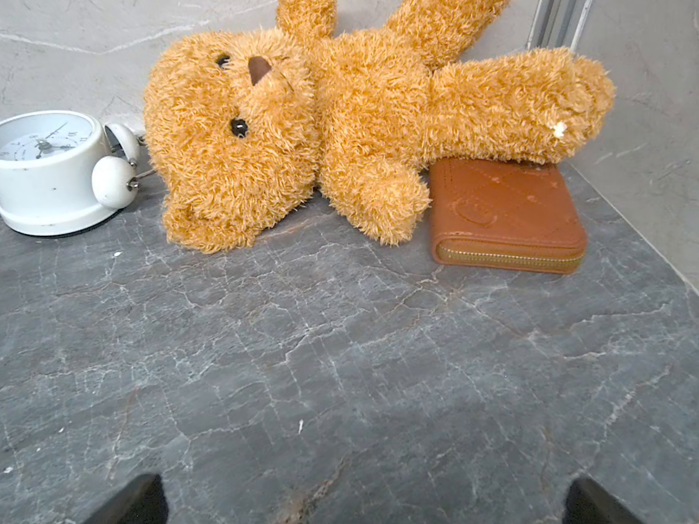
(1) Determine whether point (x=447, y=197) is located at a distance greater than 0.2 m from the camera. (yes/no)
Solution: yes
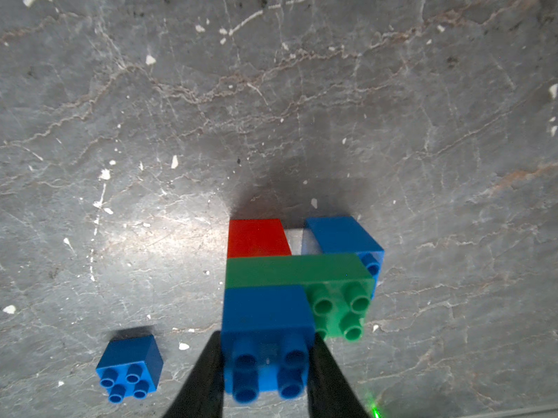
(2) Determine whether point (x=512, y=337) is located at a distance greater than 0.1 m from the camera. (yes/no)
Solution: yes
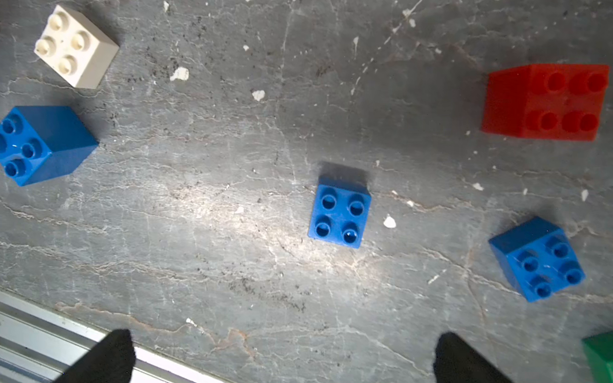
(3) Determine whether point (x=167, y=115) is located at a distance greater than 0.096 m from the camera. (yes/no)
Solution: yes
